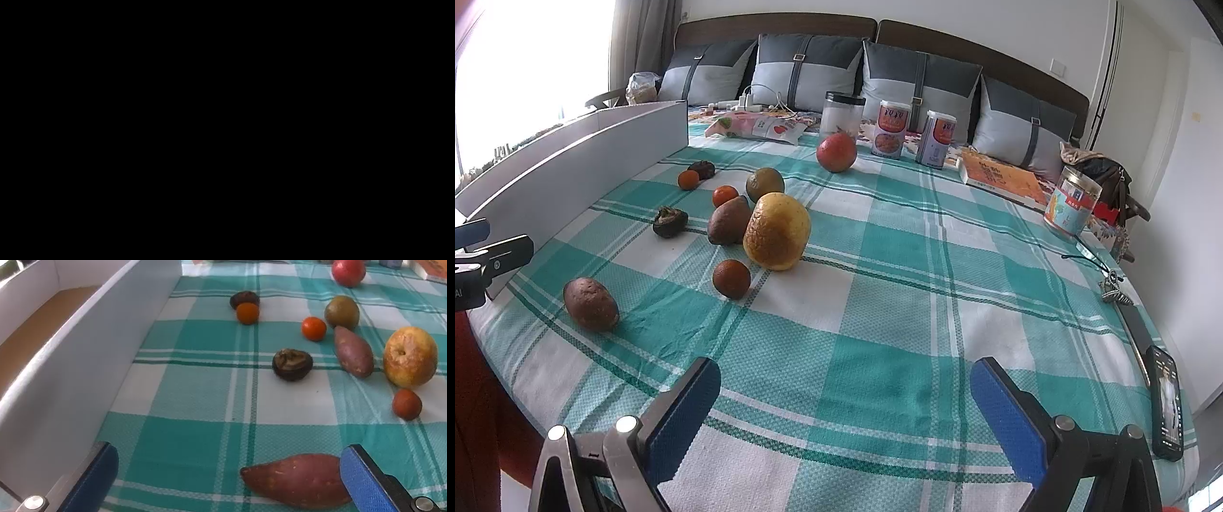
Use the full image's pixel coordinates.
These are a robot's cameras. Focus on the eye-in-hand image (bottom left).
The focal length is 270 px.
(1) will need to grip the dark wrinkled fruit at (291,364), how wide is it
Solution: About 4.1 centimeters
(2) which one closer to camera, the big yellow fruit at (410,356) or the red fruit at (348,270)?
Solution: The big yellow fruit
